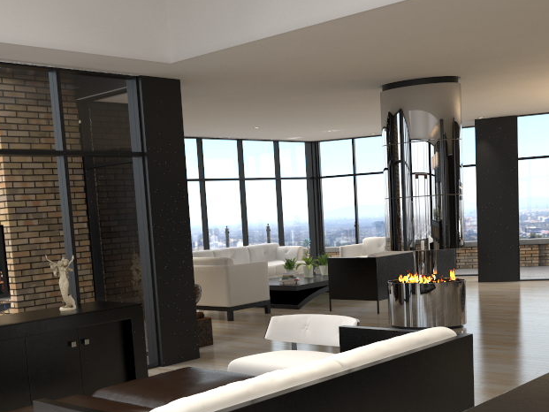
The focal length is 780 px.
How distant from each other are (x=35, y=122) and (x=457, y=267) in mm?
10021

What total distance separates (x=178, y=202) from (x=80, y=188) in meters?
1.06

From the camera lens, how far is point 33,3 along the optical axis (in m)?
5.97

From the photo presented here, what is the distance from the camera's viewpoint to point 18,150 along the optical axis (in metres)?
6.43

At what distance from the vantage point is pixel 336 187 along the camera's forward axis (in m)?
15.6

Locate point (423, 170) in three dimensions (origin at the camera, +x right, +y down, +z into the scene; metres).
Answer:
(1.61, -0.38, 8.69)

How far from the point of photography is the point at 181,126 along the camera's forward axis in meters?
7.73

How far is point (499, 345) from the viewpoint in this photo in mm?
7546

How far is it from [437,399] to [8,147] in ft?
14.1

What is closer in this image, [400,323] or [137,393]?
[137,393]

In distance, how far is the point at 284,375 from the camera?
9.71ft

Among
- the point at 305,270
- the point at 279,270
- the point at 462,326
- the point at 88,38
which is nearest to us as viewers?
the point at 88,38

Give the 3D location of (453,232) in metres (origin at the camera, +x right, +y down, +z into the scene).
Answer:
(1.97, 0.29, 8.67)

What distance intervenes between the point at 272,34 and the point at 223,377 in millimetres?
2859

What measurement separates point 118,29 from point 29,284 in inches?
86.9

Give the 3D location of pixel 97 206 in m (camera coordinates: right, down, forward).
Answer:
(-1.59, 0.01, 7.05)

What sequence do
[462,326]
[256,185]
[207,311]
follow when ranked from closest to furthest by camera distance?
[462,326] < [207,311] < [256,185]

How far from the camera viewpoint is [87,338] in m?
6.04

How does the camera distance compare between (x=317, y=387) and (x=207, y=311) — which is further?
(x=207, y=311)

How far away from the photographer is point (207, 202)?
1355 centimetres

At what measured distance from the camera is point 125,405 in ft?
12.9

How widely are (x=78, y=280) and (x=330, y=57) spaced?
296 cm

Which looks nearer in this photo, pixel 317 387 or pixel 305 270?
pixel 317 387
